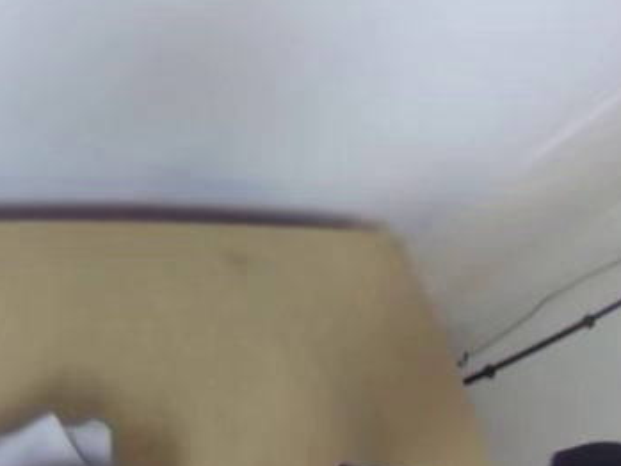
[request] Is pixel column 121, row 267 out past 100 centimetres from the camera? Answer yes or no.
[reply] no
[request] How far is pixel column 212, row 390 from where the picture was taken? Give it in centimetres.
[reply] 46.8 centimetres
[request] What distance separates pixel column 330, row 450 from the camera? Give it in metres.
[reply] 0.525 metres
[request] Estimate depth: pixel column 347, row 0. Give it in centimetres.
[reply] 42.3 centimetres
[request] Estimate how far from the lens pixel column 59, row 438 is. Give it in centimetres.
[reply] 33.3 centimetres
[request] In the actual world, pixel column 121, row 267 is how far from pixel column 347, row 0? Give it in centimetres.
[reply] 26.9 centimetres
